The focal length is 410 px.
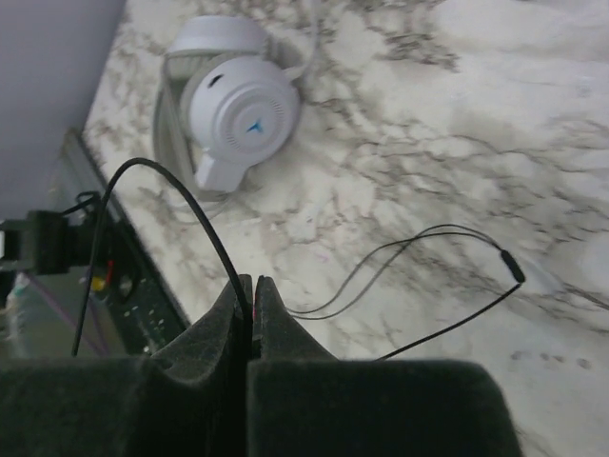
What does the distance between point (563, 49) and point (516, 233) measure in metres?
0.117

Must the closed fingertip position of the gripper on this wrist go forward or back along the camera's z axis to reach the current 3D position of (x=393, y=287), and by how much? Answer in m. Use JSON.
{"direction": "forward", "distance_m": 0.186}

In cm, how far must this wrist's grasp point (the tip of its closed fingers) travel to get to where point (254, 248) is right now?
28.6

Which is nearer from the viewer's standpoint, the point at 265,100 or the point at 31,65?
the point at 265,100

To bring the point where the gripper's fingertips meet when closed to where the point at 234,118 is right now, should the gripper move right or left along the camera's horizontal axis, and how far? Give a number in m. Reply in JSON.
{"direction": "left", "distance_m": 0.042}

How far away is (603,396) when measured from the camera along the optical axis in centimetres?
25.0

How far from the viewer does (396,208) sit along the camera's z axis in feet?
1.098

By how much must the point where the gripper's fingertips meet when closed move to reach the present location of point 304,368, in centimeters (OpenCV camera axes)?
(1.8, -0.9, -11.5)

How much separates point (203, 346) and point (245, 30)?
1.110 feet

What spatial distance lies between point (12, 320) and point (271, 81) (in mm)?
937

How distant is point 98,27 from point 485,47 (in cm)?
65.1

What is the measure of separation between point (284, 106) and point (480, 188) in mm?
174

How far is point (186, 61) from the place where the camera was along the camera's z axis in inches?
14.03

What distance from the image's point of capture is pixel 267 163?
0.424m

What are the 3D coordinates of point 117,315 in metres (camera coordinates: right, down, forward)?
(-0.287, 0.133, 0.609)

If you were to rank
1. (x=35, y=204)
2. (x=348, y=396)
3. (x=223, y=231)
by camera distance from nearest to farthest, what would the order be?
1. (x=348, y=396)
2. (x=223, y=231)
3. (x=35, y=204)

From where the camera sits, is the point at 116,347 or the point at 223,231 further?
the point at 116,347

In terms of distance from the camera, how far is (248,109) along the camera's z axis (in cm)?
34.5

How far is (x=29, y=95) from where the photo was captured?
0.679m

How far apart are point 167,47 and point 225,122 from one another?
294 millimetres

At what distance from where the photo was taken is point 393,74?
0.340 m

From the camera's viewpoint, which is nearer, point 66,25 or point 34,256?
point 34,256

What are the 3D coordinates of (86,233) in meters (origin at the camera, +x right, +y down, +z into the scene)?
(-0.320, 0.008, 0.578)

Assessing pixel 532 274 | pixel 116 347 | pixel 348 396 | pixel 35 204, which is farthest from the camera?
pixel 35 204

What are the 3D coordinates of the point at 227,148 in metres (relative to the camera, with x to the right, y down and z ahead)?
(-0.068, -0.070, 0.358)

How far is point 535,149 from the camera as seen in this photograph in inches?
10.86

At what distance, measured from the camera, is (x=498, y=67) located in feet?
0.957
